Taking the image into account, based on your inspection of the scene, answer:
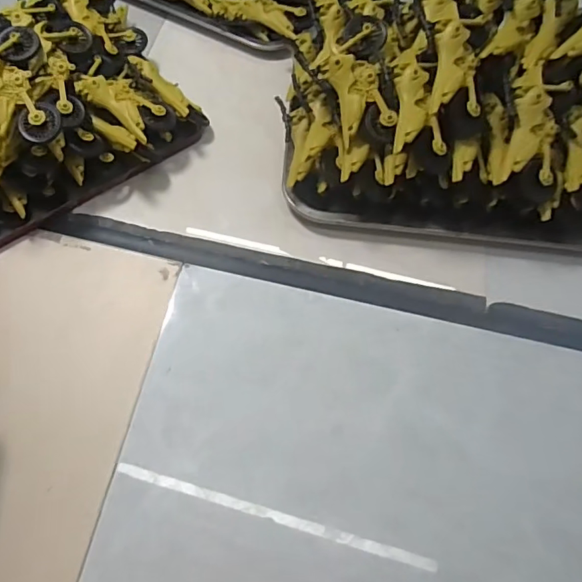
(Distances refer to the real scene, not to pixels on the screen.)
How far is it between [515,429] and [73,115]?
45.4 centimetres

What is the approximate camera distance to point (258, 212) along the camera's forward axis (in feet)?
1.630

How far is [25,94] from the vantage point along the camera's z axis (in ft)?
1.238

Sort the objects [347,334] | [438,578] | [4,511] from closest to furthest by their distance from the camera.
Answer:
[4,511] → [438,578] → [347,334]

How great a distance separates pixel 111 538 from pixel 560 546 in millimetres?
322

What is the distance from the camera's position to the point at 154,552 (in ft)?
1.191

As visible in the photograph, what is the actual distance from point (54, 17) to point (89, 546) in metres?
0.489

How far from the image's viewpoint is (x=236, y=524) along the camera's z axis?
1.242ft

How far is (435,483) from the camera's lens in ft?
1.389

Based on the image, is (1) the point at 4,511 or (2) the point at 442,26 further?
(2) the point at 442,26

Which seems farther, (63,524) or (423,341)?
(423,341)

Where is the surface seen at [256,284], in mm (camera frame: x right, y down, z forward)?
(-34, -7, 462)

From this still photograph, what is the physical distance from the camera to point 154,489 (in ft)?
1.231

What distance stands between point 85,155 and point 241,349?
235 millimetres

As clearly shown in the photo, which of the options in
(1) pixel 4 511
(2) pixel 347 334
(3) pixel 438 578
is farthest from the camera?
(2) pixel 347 334

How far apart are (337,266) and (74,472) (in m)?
0.286

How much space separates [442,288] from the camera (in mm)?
485

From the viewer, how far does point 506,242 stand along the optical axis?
1.666 ft

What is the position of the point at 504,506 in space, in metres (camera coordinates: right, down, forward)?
(0.152, 0.157, 0.421)

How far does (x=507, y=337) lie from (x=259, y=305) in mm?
214

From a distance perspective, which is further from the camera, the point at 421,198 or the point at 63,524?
the point at 421,198

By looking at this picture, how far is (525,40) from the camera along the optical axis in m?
0.478

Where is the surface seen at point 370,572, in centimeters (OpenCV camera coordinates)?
(5.0, 19.5, 38.3)
